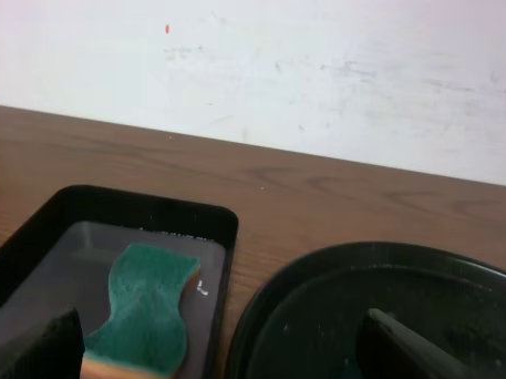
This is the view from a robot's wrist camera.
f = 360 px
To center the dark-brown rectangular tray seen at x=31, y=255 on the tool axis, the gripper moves 172 mm to the left and 116 mm down.
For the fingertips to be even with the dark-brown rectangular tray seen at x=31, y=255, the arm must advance 198 mm.
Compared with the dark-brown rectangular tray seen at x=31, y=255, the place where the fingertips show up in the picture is lower.
